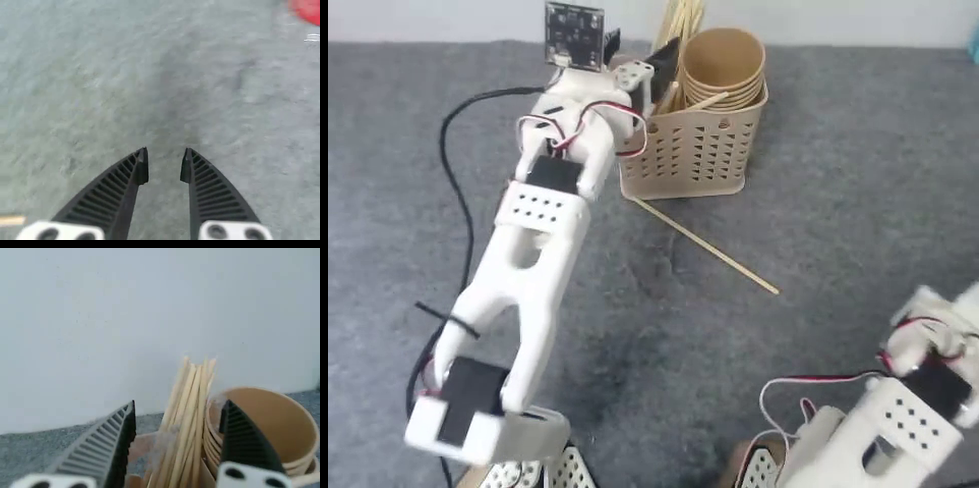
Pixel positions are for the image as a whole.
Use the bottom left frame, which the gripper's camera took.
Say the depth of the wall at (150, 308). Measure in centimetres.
33.2 centimetres
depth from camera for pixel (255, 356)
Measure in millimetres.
420 millimetres
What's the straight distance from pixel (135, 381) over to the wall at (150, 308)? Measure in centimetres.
13.5 centimetres
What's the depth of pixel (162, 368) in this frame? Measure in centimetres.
39.8 centimetres
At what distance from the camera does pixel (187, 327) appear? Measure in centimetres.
36.3 centimetres
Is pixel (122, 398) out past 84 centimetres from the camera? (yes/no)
No
